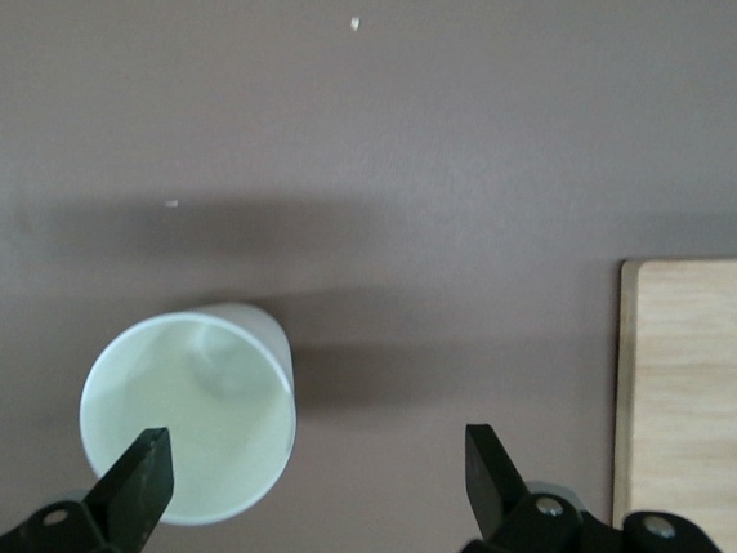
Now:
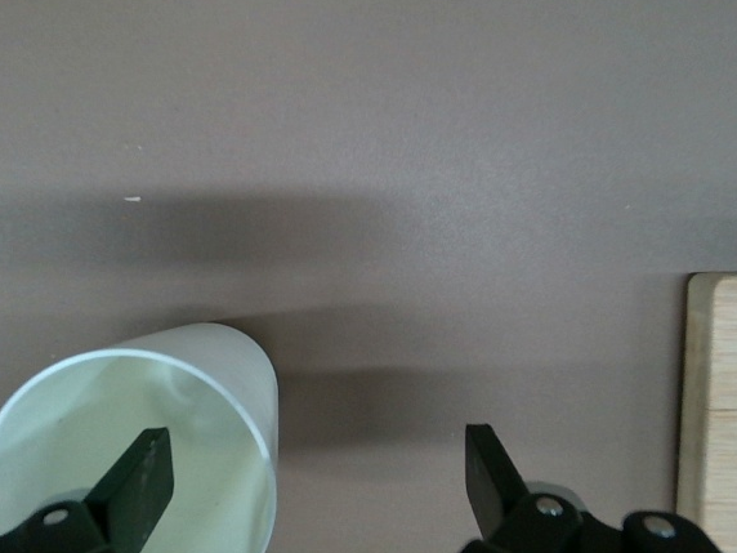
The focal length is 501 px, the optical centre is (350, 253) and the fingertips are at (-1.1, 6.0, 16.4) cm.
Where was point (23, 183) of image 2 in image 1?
[83, 192]
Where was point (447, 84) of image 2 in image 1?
[425, 107]
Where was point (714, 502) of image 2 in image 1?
[640, 441]
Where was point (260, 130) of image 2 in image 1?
[275, 147]
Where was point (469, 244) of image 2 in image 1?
[444, 237]
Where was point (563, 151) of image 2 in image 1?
[519, 161]
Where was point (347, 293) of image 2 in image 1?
[345, 278]
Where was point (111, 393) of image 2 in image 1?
[160, 361]
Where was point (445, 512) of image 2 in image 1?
[428, 457]
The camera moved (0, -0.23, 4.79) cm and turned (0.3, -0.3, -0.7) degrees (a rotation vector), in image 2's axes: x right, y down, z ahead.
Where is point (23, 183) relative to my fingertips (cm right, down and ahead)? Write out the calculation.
Same point in image 1: (83, 192)
Lens distortion: small
Without the rotation = (83, 192) rotated by (-0.3, 0.3, 0.7) degrees = (87, 192)
Shift in x = 87 − 23 = 64 px
Pixels from centre = 87 − 350 = -263 px
Depth = (focal length × move right − pixels from centre × move ahead) / shift = (501 × 0 − (-263) × 4.79) / 64 = (0 − (-1259.77)) / 64 = 1259.77 / 64 = 19.7 cm
Right of the camera = (x − centre x) × depth / focal length = (23 − 350) × 19.7 / 501 = -12.9 cm
Down from the camera = (y − centre y) × depth / focal length = (183 − 253) × 19.7 / 501 = -2.8 cm
From the fingertips = (right, down, depth) − fingertips = (-12.9, -2.8, 19.7) − (-1.1, 6.0, 16.4) = (-11.8, -8.8, 3.3) cm
Between the fingers? no
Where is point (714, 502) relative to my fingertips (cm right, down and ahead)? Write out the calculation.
Same point in image 1: (640, 441)
Lens distortion: small
Without the rotation = (640, 441) rotated by (-0.3, 0.3, 0.7) degrees = (642, 448)
Shift in x = 642 − 714 = -72 px
Pixels from centre = 642 − 350 = 292 px
Depth = (focal length × move right − pixels from centre × move ahead) / shift = (501 × 0 − 292 × 4.79) / (-72) = (0 − 1398.68) / (-72) = -1398.68 / (-72) = 19.4 cm
Right of the camera ≈ 14.3 cm
Down from the camera ≈ 9.8 cm
From the fingertips = (right, down, depth) − fingertips = (14.3, 9.8, 19.4) − (-1.1, 6.0, 16.4) = (15.4, 3.8, 3.0) cm
Between the fingers? no
